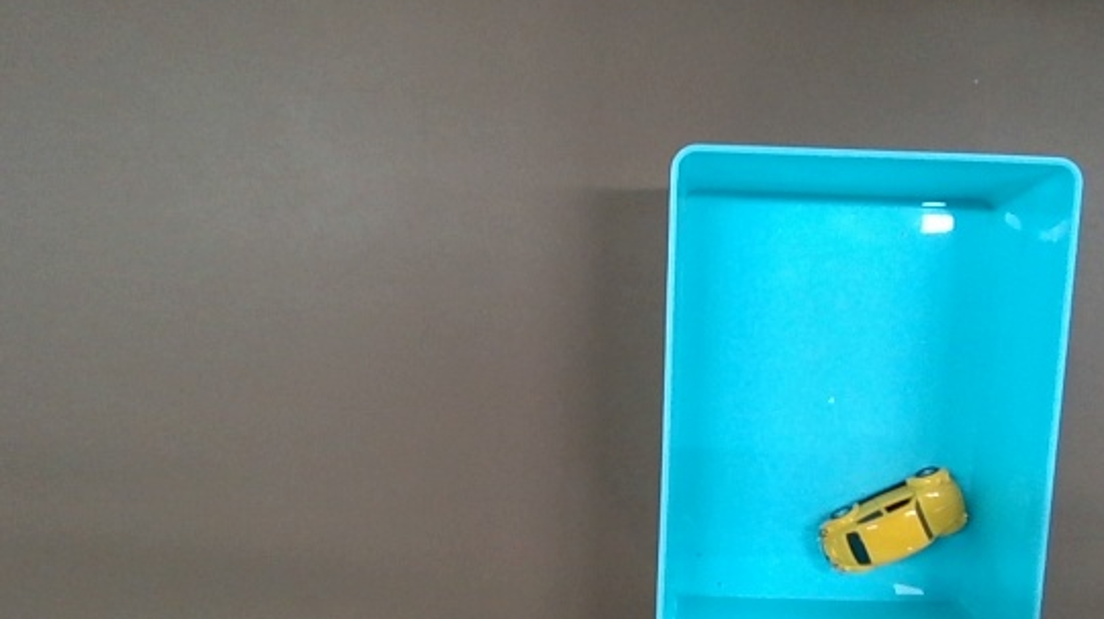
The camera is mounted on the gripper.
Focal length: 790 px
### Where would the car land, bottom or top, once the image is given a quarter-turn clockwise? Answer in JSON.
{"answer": "bottom"}

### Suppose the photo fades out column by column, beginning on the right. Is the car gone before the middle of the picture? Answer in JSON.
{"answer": "yes"}

